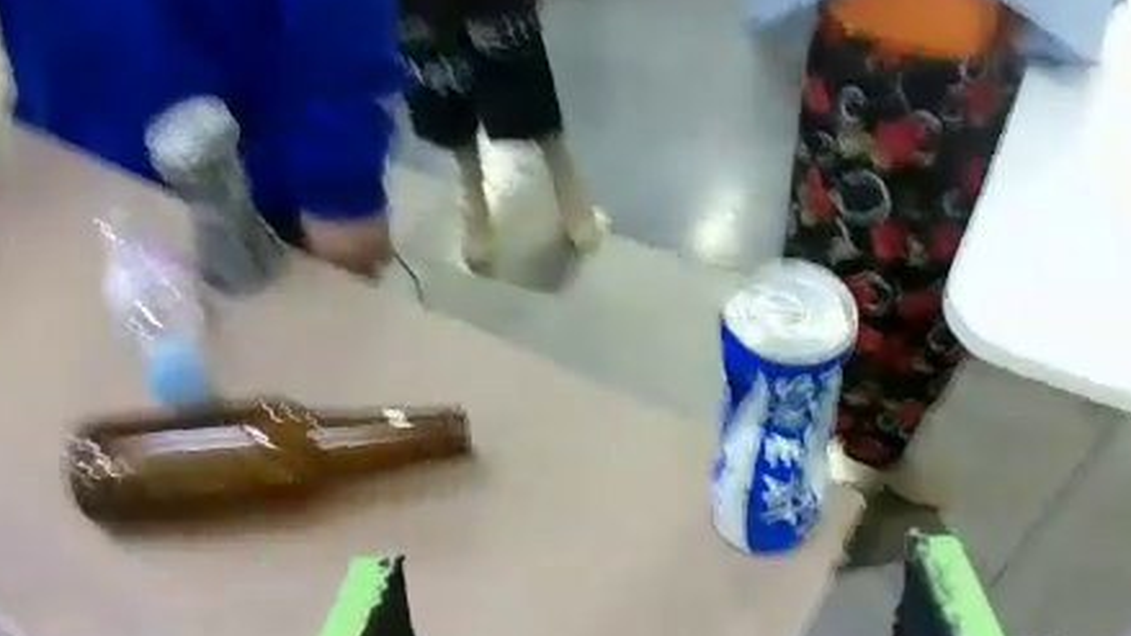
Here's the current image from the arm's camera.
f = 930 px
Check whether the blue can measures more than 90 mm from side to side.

no

